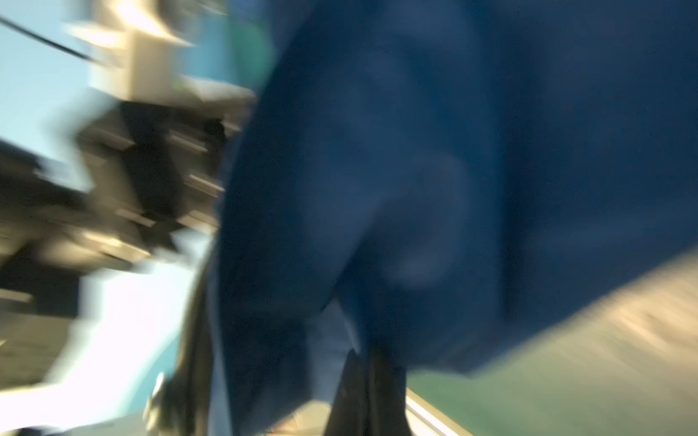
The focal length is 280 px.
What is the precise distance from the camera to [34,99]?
1.883 feet

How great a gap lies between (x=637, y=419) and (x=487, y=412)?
102 millimetres

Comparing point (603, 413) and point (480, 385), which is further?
point (480, 385)

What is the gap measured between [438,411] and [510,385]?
97 millimetres

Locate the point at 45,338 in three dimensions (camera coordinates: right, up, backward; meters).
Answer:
(-0.194, -0.072, -0.193)

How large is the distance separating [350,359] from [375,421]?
2.1 cm

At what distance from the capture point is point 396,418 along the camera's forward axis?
0.067 metres

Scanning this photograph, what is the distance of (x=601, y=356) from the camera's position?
15.9cm

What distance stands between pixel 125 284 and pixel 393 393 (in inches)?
31.05

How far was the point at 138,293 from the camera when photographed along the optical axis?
68.2 centimetres

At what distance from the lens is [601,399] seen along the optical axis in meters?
0.164

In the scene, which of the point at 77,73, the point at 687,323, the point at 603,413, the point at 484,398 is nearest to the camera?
the point at 687,323

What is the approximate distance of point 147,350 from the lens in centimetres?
70.3

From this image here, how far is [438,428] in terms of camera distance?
0.937ft

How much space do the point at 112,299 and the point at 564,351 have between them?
0.818 meters

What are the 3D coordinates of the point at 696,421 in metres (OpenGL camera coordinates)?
(0.163, -0.089, -0.133)

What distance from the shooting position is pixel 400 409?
0.069 metres

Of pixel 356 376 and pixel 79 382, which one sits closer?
pixel 356 376

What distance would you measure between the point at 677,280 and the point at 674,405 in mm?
61

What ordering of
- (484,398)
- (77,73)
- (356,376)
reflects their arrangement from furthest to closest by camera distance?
(77,73)
(484,398)
(356,376)

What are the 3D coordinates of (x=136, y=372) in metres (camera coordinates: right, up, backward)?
(-0.492, -0.335, -0.697)

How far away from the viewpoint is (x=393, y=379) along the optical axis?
79mm

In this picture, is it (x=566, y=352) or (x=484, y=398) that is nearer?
(x=566, y=352)
